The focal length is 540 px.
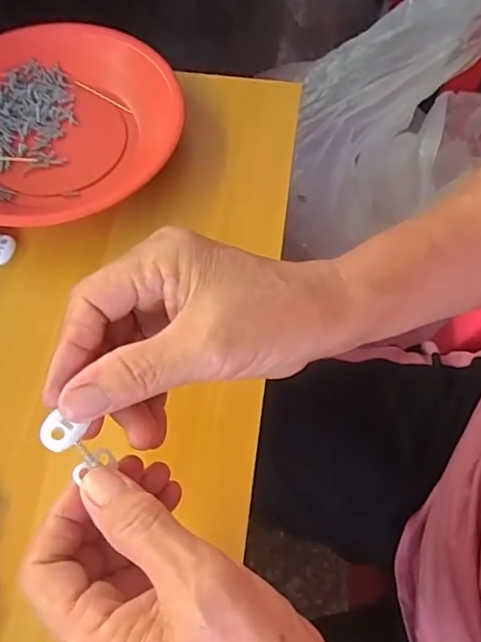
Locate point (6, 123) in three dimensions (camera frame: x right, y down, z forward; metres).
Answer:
(-0.181, -0.153, 0.415)

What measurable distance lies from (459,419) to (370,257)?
0.20 metres

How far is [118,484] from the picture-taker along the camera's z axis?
0.21 m

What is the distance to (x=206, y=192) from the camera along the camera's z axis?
1.415 feet

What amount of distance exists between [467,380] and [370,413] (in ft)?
0.27

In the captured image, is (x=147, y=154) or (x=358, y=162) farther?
(x=358, y=162)

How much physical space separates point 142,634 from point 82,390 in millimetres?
91

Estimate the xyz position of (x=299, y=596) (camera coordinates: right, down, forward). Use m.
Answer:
(0.083, 0.386, 0.749)

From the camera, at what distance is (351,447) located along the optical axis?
409 mm

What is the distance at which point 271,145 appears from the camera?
435mm

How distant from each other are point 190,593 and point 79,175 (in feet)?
1.03

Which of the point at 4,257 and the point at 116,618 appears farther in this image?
the point at 4,257

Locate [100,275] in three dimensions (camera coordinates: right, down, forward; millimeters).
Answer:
(-57, -19, 220)

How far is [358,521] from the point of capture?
0.41 m

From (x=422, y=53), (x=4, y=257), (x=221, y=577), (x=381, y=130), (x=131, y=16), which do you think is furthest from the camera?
(x=131, y=16)

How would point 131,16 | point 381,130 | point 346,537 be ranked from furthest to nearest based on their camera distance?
1. point 131,16
2. point 381,130
3. point 346,537

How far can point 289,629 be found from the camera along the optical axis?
0.19m

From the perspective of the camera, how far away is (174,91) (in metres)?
0.41

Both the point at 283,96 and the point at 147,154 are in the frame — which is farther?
the point at 283,96

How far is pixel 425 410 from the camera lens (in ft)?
1.31

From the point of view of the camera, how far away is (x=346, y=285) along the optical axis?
239 mm

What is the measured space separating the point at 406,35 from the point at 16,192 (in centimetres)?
37.7

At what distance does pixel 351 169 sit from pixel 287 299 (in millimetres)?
425
